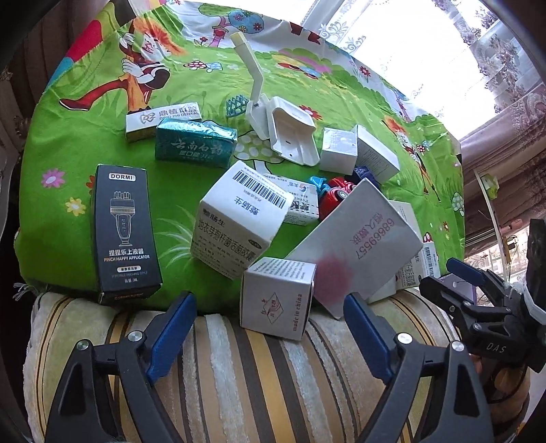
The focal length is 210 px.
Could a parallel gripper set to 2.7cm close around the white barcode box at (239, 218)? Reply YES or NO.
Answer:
NO.
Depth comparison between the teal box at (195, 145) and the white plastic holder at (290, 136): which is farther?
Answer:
I think the white plastic holder.
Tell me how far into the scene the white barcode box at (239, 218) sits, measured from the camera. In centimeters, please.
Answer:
Its depth is about 9.8cm.
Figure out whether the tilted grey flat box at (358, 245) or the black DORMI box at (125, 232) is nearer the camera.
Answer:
Going with the black DORMI box.
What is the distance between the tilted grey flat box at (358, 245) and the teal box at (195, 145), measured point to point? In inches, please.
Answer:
Looks like 5.8in.
